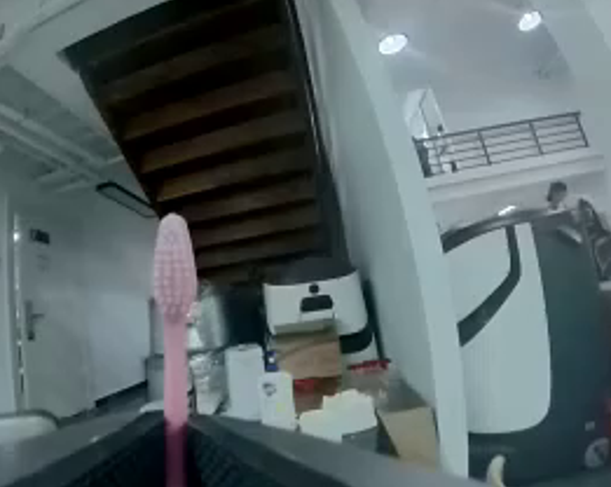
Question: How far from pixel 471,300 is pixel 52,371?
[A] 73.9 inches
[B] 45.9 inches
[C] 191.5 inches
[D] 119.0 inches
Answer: D

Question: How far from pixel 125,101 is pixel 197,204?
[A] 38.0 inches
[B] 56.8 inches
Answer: A

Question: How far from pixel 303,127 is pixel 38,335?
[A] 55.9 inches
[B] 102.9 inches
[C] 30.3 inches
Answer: B

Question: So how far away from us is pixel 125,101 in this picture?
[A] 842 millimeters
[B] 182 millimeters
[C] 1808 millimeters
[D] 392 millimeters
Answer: C

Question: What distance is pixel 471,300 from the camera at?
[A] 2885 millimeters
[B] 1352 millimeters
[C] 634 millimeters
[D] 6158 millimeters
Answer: B

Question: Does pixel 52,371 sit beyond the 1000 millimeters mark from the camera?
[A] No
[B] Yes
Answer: B

